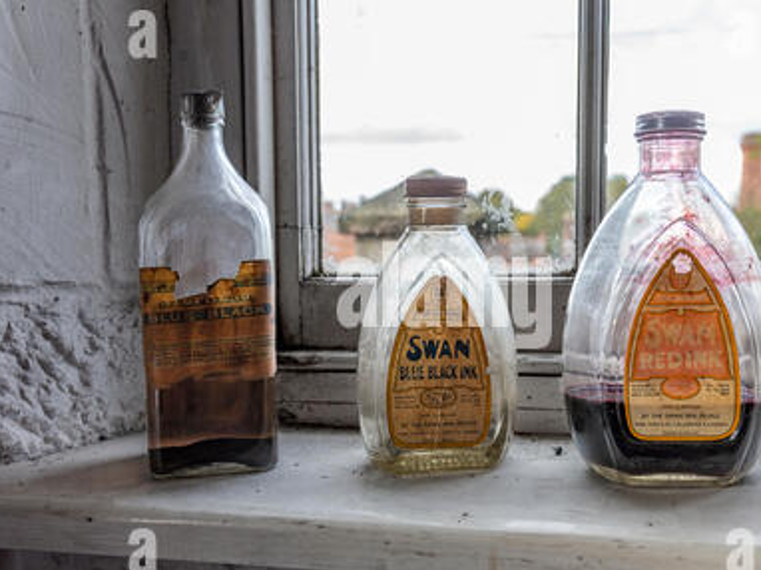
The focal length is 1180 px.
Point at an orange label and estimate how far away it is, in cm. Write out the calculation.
Pixel: (682, 359)
Opposite edges: (682, 250), (684, 441)
Apparent size = √((684 − 682)² + (441 − 250)²) = 191 px
Actual size ≈ 9.6 cm
Depth = focal length × actual size / apparent size = 1180 × 9.6 / 191 = 59.3 cm
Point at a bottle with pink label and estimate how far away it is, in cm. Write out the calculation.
Pixel: (672, 327)
Opposite edges: (668, 483), (672, 112)
Apparent size = √((672 − 668)² + (483 − 112)²) = 371 px
Actual size ≈ 18.8 cm
Depth = focal length × actual size / apparent size = 1180 × 18.8 / 371 = 59.8 cm
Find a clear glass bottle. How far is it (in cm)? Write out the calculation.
Pixel: (208, 311)
Opposite edges: (200, 96), (212, 471)
Apparent size = √((212 − 200)² + (471 − 96)²) = 375 px
Actual size ≈ 19.8 cm
Depth = focal length × actual size / apparent size = 1180 × 19.8 / 375 = 62.3 cm
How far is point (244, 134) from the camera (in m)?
0.729
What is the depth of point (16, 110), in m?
0.630
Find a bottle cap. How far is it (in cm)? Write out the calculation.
Pixel: (672, 124)
Opposite edges: (638, 124), (704, 124)
Apparent size = 704 − 638 = 66 px
Actual size ≈ 3.3 cm
Depth = focal length × actual size / apparent size = 1180 × 3.3 / 66 = 59.0 cm
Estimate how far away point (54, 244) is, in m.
0.653
